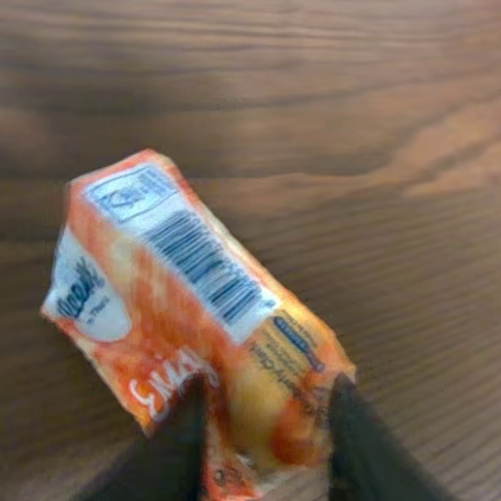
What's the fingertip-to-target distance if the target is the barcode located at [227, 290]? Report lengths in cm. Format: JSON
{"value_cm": 2.9}

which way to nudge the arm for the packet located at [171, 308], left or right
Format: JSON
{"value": "left"}

